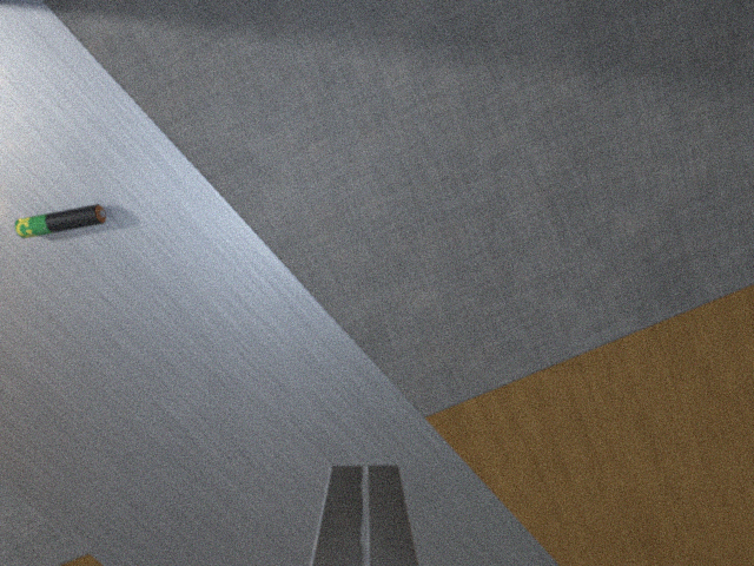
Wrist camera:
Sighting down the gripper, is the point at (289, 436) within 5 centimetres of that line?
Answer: No.
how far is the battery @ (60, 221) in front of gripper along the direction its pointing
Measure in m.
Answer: 0.188 metres.
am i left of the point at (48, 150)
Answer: No.
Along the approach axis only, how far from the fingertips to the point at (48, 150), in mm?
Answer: 199 millimetres.
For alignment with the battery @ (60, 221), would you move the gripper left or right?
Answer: Left.
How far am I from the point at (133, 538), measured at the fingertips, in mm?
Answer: 312 millimetres.
